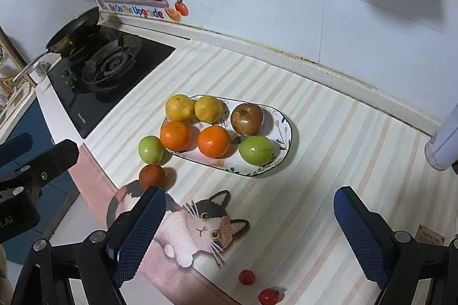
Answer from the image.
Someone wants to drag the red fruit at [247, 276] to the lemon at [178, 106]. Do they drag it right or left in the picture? left
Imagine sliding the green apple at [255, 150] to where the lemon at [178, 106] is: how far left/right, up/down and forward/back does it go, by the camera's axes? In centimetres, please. 15.1 to the left / 8.0 up / 6.0 forward
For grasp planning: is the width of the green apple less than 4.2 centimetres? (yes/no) No.
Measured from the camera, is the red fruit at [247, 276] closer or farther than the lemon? closer
